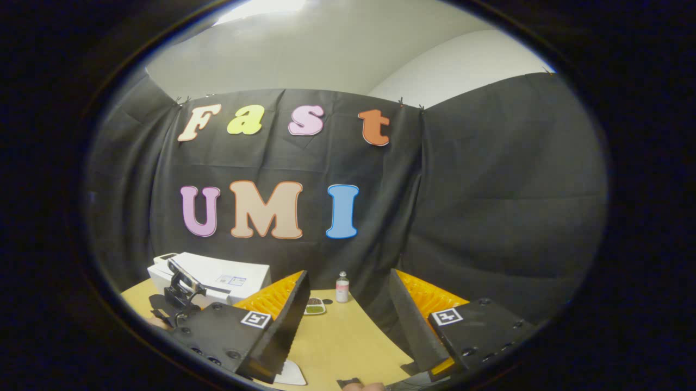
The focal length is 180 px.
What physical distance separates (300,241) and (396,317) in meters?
0.924

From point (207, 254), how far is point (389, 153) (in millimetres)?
1195

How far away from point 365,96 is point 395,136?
365mm

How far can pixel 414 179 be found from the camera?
3.148 feet

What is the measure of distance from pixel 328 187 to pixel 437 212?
0.588 m

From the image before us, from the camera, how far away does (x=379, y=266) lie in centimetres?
98.4

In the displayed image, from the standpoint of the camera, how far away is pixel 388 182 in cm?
94.4

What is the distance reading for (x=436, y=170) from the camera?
84.4cm

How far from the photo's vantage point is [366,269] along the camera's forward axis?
0.962 m

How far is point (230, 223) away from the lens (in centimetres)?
71.3

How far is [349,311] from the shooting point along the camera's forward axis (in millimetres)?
656

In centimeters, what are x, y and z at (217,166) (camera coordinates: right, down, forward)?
(-66.1, -18.4, 67.5)

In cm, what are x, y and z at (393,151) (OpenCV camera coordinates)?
(25.4, -30.8, 94.2)

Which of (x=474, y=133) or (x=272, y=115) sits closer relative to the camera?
(x=474, y=133)

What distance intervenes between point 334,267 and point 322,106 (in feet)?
3.518

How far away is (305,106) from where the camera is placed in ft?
2.795

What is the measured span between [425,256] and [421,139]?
781 millimetres

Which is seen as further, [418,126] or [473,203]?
[418,126]

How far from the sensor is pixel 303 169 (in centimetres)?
86.5

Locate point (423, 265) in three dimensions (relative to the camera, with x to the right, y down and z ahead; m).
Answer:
(0.411, 0.419, 0.838)

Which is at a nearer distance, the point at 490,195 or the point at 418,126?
the point at 490,195
